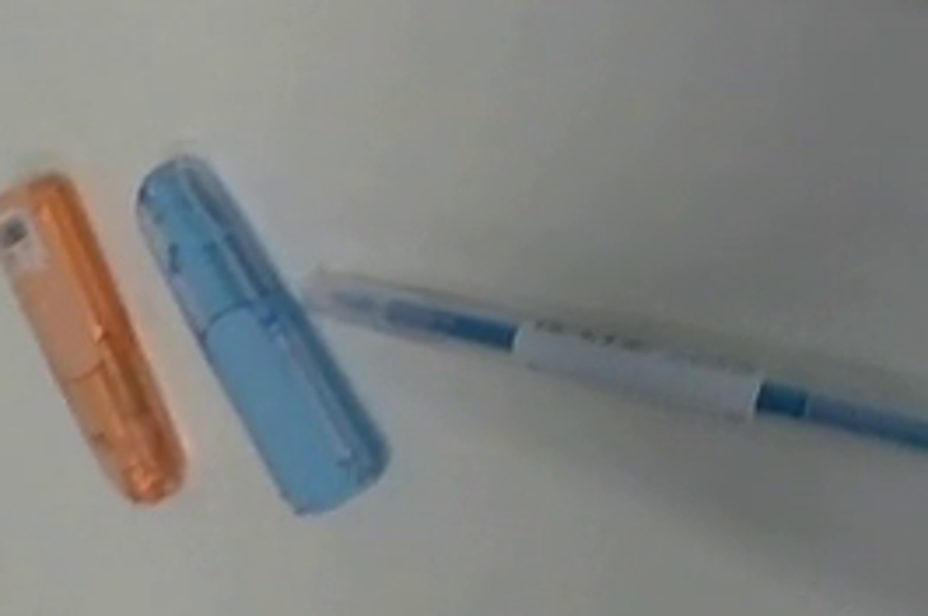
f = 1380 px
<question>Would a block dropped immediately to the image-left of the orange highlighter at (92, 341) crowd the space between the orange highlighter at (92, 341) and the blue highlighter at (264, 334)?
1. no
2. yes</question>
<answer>1. no</answer>
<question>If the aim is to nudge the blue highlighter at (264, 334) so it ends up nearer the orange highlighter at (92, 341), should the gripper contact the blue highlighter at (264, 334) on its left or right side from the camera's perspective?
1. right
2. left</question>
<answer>1. right</answer>
